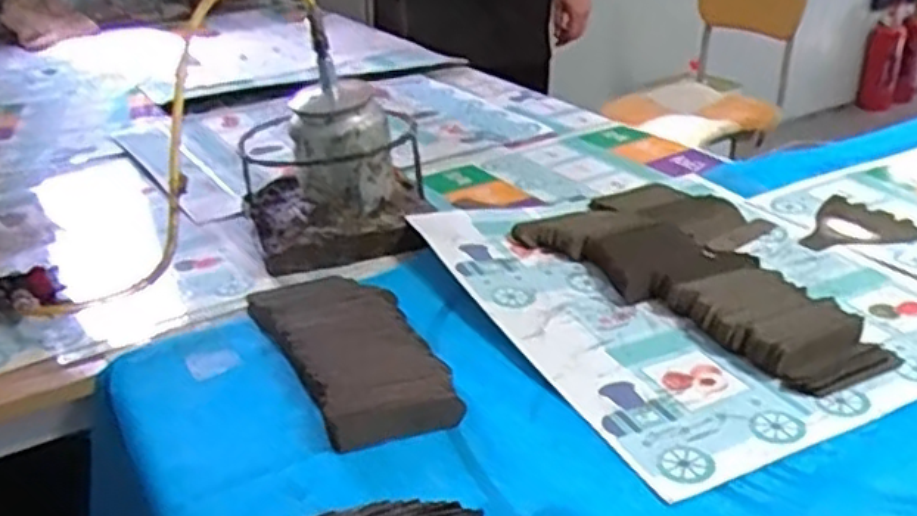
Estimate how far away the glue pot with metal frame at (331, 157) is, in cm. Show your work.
Edge pixels: (322, 62), (322, 270)
Physical size ≈ 22.3 cm
Apparent size = 270 - 62 = 208 px
Focal length ≈ 860 px
Depth = focal length × physical size / apparent size = 860 × 22.3 / 208 = 92.2 cm
